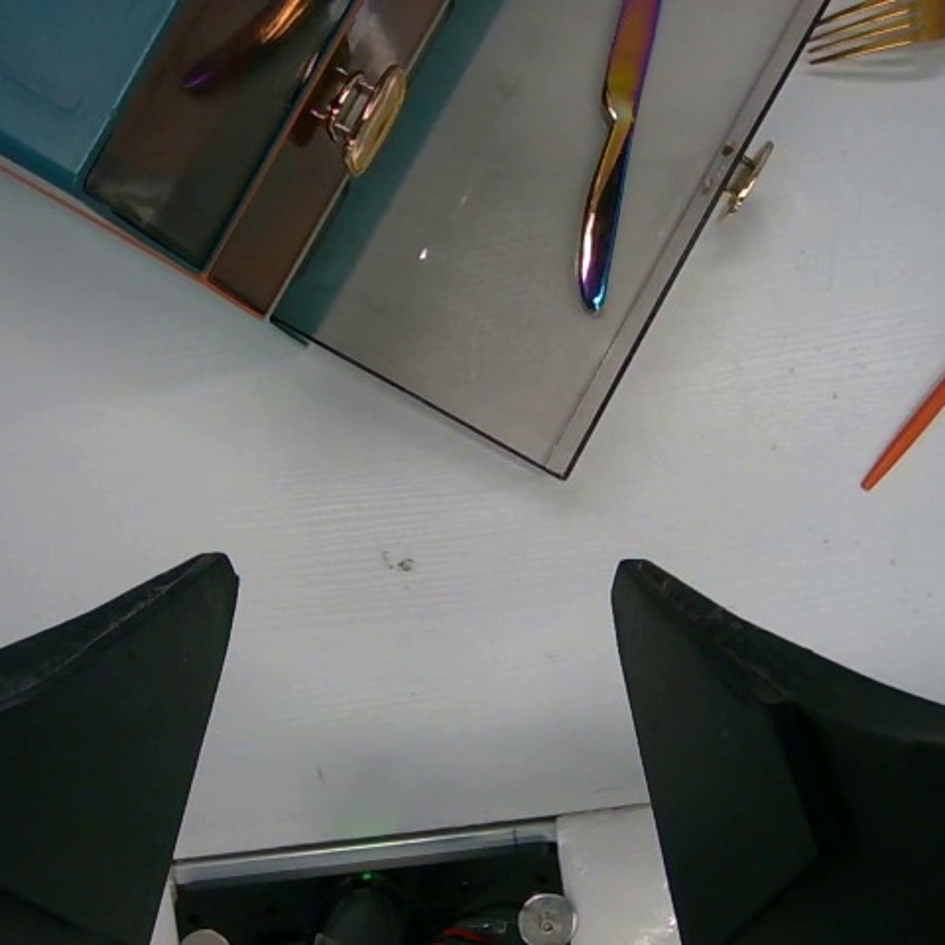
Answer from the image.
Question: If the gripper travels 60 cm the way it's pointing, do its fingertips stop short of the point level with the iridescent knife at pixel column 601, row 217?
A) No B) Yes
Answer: A)

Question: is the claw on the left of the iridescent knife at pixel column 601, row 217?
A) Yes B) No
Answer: A)

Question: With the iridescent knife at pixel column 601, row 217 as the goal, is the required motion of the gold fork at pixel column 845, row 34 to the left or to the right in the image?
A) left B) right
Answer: A)

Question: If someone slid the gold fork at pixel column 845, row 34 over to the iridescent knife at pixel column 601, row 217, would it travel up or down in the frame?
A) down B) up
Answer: A)

